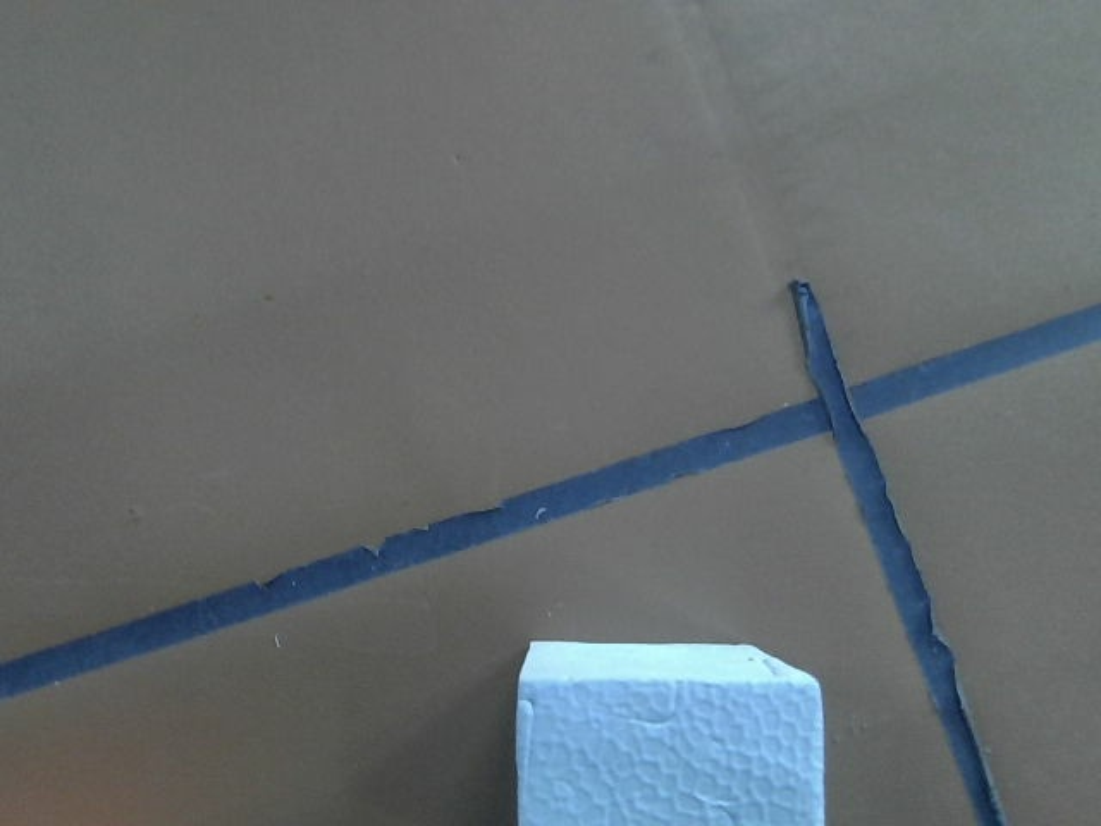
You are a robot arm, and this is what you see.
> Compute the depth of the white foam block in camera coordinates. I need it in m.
Approx. 0.159 m.
